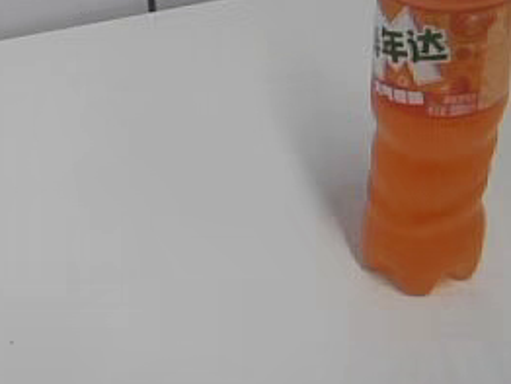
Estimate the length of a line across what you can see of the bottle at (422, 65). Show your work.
Real size ≈ 5.5 cm
Edges: (375, 63), (509, 71)
Size in pixels = √((509 − 375)² + (71 − 63)²) = 134 px
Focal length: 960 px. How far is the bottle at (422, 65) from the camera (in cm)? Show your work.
Distance = focal length × real size / size in pixels = 960 × 5.5 / 134 = 39.4 cm
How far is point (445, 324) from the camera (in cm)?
47.5
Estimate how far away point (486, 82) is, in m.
0.403
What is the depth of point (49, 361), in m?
0.494
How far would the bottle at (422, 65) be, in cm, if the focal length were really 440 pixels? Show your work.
Distance = focal length × real size / size in pixels = 440 × 5.5 / 134 = 18.1 cm
